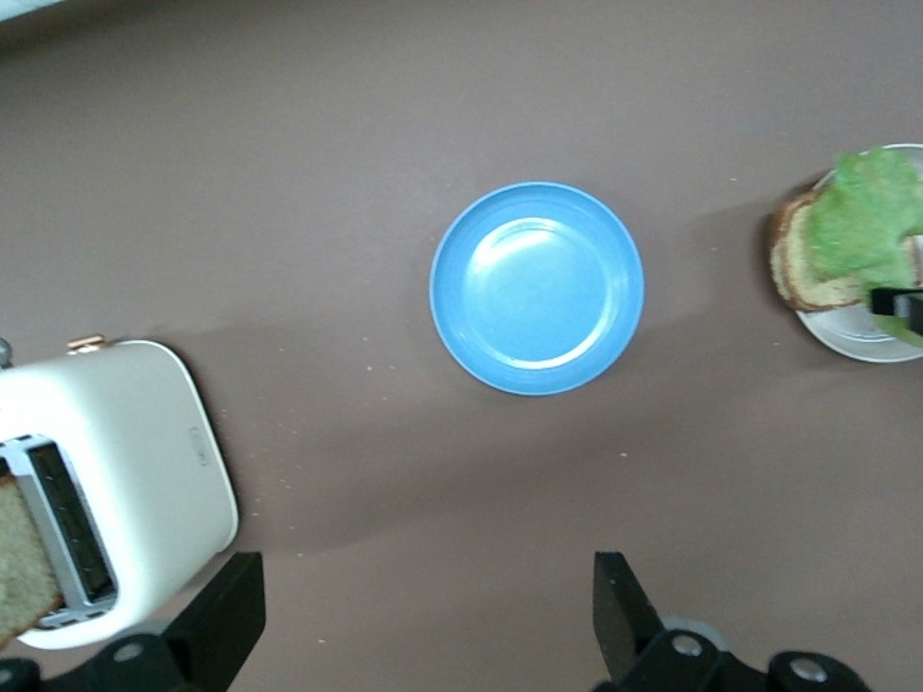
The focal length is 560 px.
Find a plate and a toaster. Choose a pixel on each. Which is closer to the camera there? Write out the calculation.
Plate: pixel (537, 280), depth: about 53.4 cm
Toaster: pixel (110, 453), depth: about 42.0 cm
Depths: 42.0 < 53.4
Closer to the camera: toaster
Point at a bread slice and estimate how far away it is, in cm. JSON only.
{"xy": [31, 591], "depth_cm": 40.9}
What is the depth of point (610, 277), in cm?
52.8
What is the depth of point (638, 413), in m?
0.56
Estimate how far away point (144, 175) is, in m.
0.54
